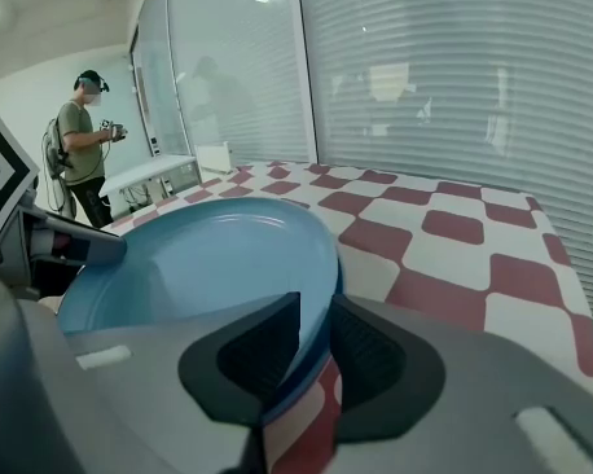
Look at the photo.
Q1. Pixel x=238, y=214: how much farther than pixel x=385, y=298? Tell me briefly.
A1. Estimated 6 cm.

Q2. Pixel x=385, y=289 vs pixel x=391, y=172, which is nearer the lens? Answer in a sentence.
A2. Pixel x=385, y=289 is closer to the camera.

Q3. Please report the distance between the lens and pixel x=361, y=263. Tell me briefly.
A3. About 21 cm.

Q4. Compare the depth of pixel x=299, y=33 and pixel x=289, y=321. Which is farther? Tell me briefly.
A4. Probably pixel x=299, y=33.

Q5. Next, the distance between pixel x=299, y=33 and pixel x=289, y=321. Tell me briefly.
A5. 62 cm or so.

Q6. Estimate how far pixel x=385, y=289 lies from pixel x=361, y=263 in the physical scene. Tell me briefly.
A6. 4 cm

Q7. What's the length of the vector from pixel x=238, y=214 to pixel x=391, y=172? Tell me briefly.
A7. Around 37 cm, point to point.

